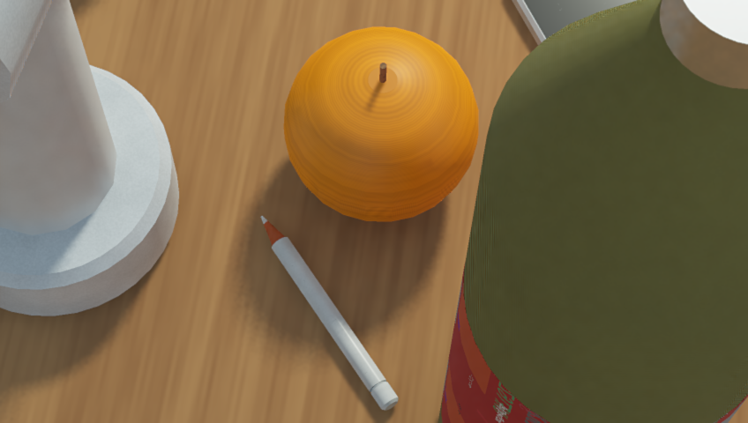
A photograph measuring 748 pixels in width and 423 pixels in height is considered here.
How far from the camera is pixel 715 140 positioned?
303 millimetres

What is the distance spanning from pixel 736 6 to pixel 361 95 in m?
0.278

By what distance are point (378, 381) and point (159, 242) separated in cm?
9.9

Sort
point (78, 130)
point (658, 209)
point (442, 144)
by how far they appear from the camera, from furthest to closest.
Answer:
point (442, 144) → point (78, 130) → point (658, 209)

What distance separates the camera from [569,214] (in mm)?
329

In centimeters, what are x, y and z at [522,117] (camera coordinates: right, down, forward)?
(3.3, -2.1, 34.3)

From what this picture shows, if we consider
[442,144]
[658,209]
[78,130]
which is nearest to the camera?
[658,209]

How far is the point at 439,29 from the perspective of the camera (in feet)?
2.096

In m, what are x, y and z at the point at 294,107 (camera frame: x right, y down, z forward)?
(-0.029, -0.038, 0.565)

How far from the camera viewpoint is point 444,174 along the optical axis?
1.839 feet

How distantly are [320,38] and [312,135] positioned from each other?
0.093 meters

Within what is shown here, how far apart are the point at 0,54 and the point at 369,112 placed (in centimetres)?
17.1

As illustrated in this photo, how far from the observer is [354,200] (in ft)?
1.841

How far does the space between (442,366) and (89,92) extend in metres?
0.168

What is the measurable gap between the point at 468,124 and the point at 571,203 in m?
0.238

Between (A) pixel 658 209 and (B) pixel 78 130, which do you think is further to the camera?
(B) pixel 78 130

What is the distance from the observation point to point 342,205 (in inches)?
22.34

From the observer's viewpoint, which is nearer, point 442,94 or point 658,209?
point 658,209

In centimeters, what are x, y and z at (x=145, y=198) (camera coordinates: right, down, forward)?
(-8.4, -0.5, 56.6)

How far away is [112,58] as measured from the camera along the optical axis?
0.631 metres

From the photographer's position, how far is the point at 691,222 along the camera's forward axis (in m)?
0.315

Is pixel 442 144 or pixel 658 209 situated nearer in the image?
pixel 658 209

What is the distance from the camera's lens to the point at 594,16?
0.354 m
